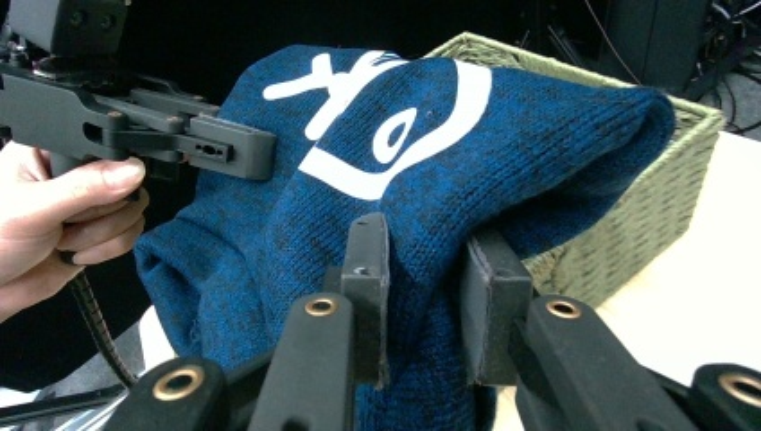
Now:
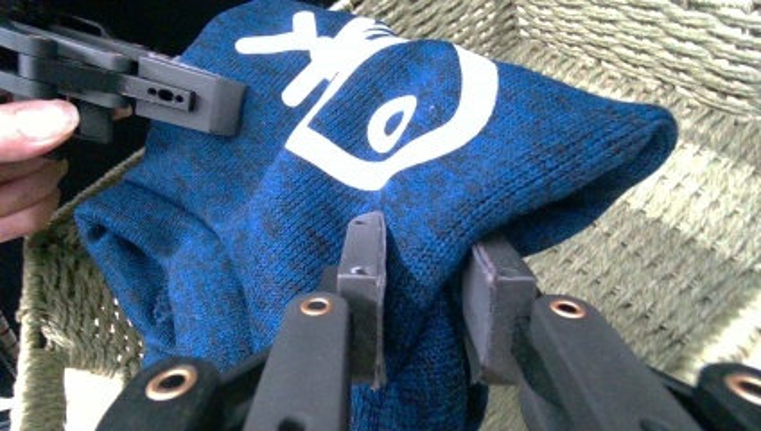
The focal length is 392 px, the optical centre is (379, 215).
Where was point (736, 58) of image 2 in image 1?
hidden
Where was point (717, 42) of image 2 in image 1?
hidden
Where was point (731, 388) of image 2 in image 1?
on the gripper
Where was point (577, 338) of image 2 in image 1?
on the gripper
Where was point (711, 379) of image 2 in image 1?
on the gripper
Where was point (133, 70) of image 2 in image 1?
moved
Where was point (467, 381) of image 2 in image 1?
on the gripper
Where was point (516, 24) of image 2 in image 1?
hidden
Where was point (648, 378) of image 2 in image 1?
on the gripper
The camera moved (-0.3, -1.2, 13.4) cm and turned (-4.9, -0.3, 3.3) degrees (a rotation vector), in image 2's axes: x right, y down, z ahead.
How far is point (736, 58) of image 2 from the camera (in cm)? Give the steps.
Same point in image 1: hidden, so can't triangulate
Depth by eye: about 21.8 cm
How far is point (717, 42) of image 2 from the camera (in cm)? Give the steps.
Same point in image 1: hidden, so can't triangulate
Depth by eye: about 22.2 cm
